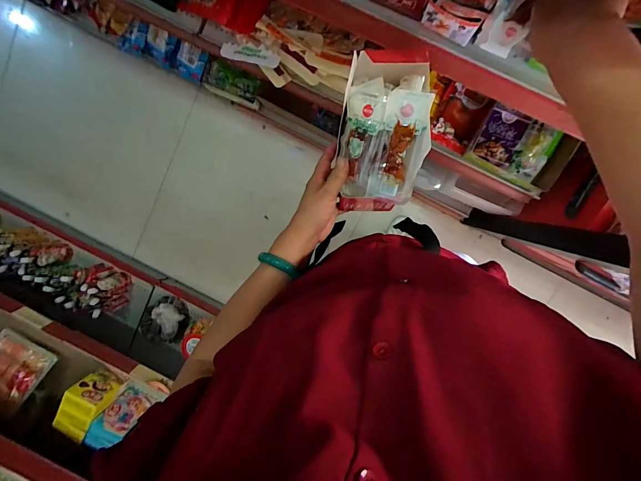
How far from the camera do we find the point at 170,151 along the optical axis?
1.376 meters

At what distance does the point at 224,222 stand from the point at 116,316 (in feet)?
1.908

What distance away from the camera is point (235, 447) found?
0.652 feet

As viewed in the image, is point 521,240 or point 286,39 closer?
point 286,39

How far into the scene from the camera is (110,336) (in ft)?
4.119

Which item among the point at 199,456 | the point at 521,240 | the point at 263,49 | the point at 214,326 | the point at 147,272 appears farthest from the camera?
the point at 147,272

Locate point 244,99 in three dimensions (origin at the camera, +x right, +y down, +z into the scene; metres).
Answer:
(-0.256, -0.478, 1.104)

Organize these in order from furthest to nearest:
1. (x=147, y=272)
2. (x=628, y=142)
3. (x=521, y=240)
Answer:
(x=147, y=272) > (x=521, y=240) > (x=628, y=142)

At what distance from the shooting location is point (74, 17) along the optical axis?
1.274m

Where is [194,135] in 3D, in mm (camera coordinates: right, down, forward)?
(-528, -441, 1370)

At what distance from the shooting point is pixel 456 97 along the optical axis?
2.395ft

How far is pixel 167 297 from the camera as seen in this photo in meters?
1.282

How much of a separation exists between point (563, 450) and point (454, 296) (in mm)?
100

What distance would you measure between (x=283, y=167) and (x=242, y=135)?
221 mm

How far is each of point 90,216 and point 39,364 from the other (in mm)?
754

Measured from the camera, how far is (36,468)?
0.772 metres

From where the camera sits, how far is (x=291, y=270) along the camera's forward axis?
428 millimetres

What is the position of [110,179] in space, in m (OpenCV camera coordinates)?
(-0.917, -0.267, 1.422)

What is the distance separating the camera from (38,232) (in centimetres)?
125.9

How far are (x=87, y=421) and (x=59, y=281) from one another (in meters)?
0.626

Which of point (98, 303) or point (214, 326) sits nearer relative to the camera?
point (214, 326)

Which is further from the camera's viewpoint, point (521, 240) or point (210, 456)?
point (521, 240)

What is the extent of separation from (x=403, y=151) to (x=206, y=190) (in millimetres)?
1255
